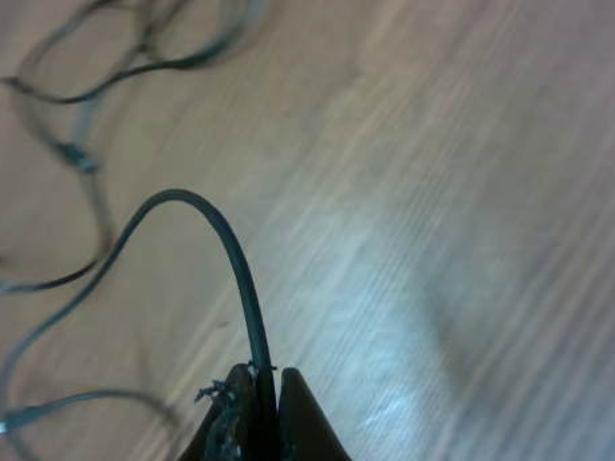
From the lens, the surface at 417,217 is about 28.2 centimeters away.
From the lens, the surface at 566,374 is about 24.5 centimeters away.
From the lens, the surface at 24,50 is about 42.6 centimeters away.
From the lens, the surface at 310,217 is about 30.3 centimeters away.
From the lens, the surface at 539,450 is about 24.2 centimeters away.
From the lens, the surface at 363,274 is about 28.5 centimeters away.
